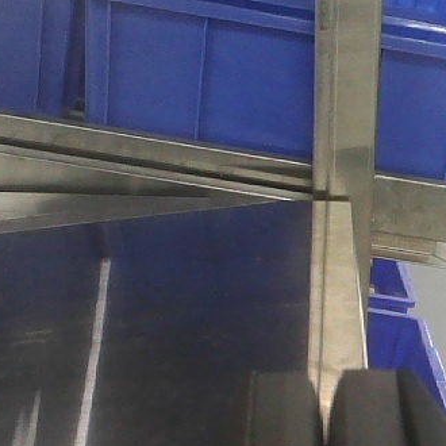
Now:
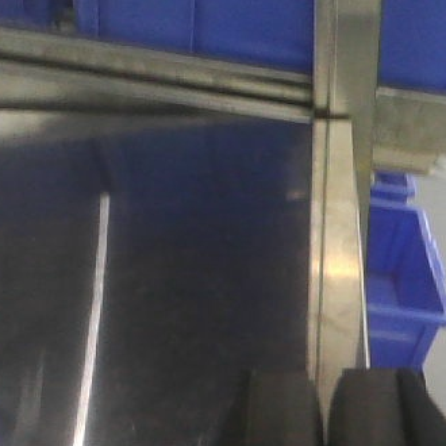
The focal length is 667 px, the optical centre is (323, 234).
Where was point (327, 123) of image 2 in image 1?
[327, 203]
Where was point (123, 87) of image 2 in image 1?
[128, 172]
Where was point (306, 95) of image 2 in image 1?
[306, 181]
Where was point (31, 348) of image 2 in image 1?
[15, 391]
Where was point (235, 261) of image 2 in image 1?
[233, 316]
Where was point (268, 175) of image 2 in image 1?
[268, 244]
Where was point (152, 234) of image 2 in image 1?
[148, 293]
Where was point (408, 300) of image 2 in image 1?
hidden
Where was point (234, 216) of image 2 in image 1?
[233, 279]
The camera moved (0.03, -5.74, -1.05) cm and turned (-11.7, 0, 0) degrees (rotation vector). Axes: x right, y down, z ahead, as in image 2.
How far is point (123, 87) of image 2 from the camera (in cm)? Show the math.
Same point in image 1: (128, 172)
Lens distortion: small
Without the rotation = (128, 172) rotated by (11.7, 0, 0) degrees = (120, 30)
Disparity in y = 30 - 87 = -57 px
Pixels from centre = 30 - 234 = -204 px
Depth = (focal length * move down - pixels from centre * move ahead) / disparity = (667 * (-5.74) - (-204) * (-1.05)) / (-57) = (-3828.58 - 214.2) / (-57) = -4042.78 / (-57) = 70.9 cm
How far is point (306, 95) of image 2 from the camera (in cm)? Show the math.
Same point in image 1: (306, 181)
Lens distortion: small
Without the rotation = (306, 181) rotated by (11.7, 0, 0) degrees = (305, 40)
Disparity in y = 40 - 95 = -55 px
Pixels from centre = 40 - 234 = -194 px
Depth = (focal length * move down - pixels from centre * move ahead) / disparity = (667 * (-5.74) - (-194) * (-1.05)) / (-55) = (-3828.58 - 203.7) / (-55) = -4032.28 / (-55) = 73.3 cm
